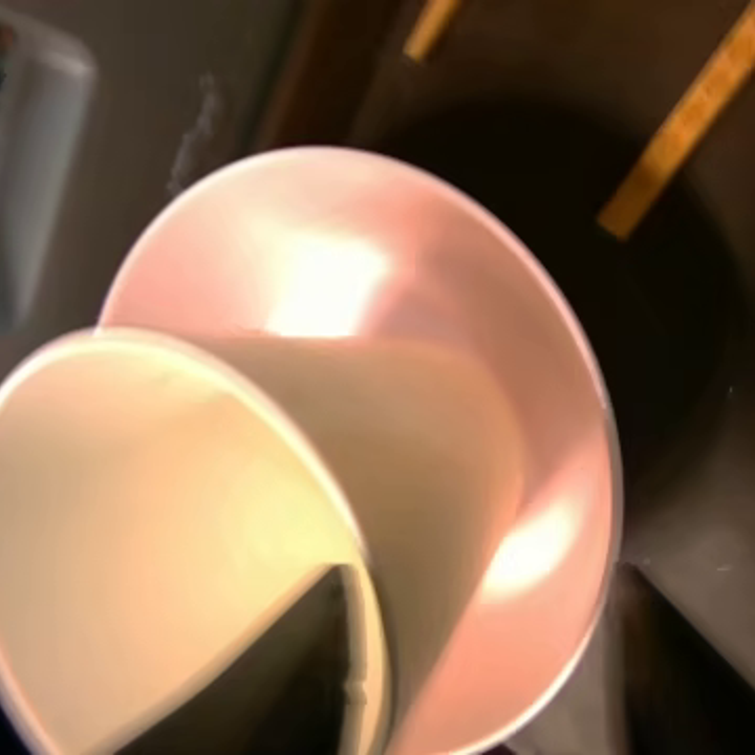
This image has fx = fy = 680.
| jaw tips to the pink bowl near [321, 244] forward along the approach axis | 77 millimetres |
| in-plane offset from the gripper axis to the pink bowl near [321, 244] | 34 millimetres to the left, 35 millimetres up |
